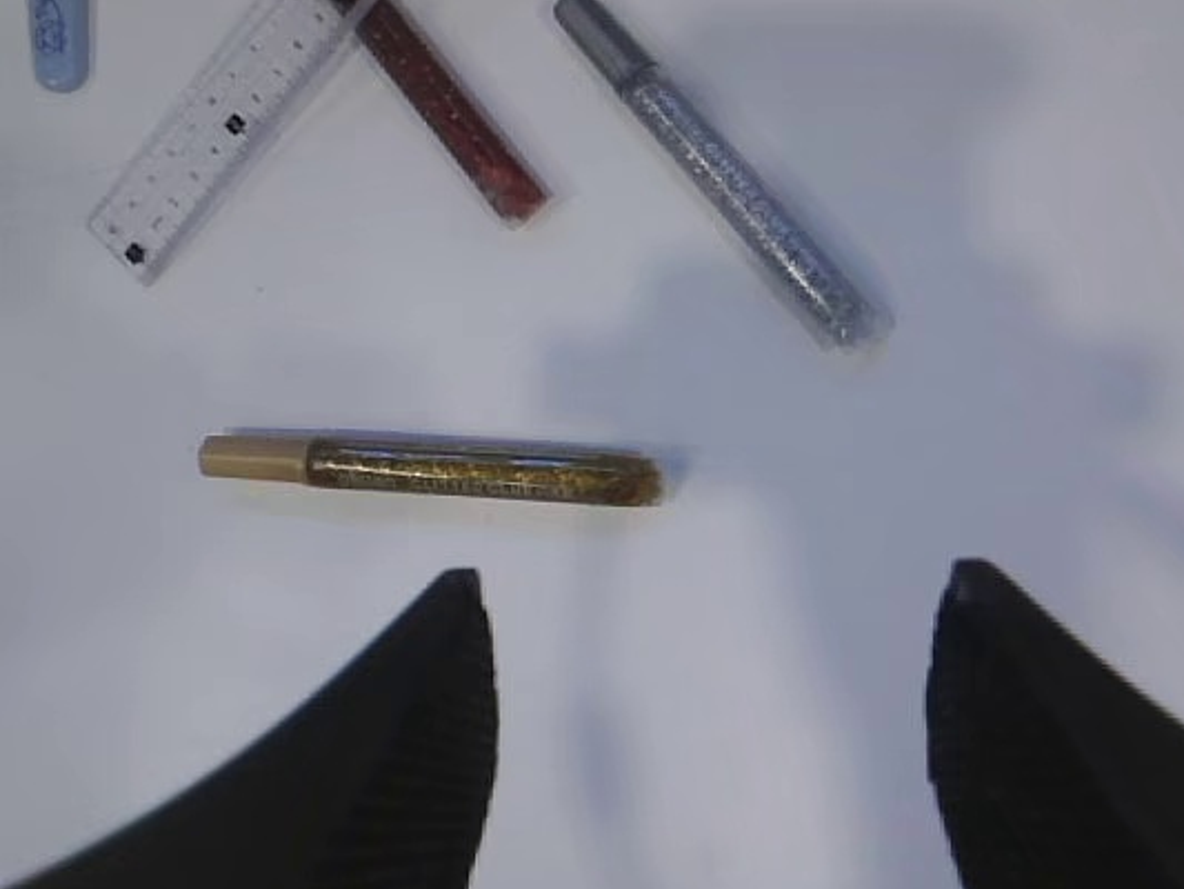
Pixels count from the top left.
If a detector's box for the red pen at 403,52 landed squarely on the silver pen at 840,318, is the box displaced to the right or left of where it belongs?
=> right
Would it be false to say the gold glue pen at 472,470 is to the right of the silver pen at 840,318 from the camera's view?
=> yes
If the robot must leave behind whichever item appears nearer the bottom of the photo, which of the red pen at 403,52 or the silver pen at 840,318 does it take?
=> the red pen
